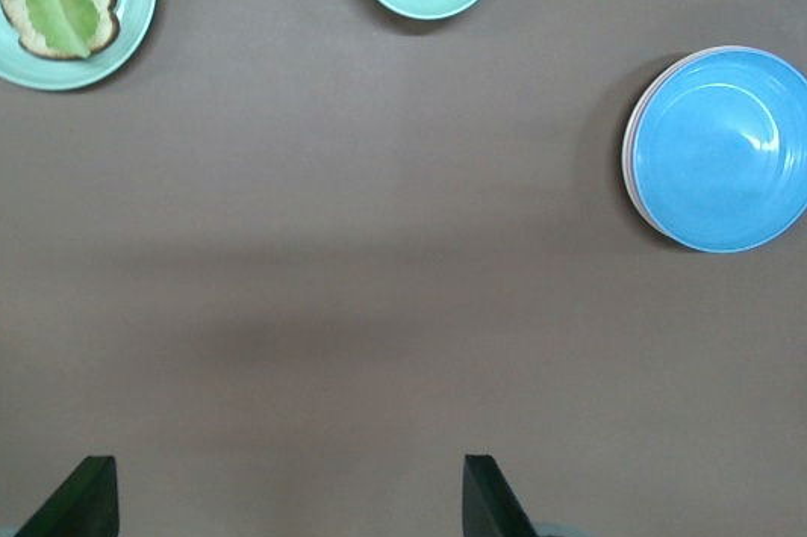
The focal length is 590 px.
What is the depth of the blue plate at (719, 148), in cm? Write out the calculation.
True size ≈ 20.3 cm
Edge pixels: (719, 49), (719, 251)
Apparent size = 251 - 49 = 202 px
Distance from the camera = focal length * true size / apparent size = 590 * 20.3 / 202 = 59.3 cm
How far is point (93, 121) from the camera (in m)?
0.57
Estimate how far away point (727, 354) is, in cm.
65.2
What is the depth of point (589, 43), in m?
0.58
